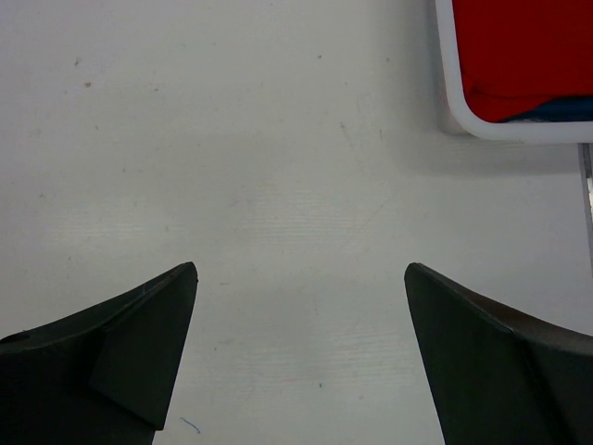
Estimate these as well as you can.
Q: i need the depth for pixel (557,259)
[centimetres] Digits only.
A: 39.9
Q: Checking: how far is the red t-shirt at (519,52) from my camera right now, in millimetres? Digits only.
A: 364
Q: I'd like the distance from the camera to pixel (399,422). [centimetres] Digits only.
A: 37.6
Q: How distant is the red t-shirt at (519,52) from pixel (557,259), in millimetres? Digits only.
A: 224
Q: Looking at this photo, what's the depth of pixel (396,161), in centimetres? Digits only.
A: 39.6
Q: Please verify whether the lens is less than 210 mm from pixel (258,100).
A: No
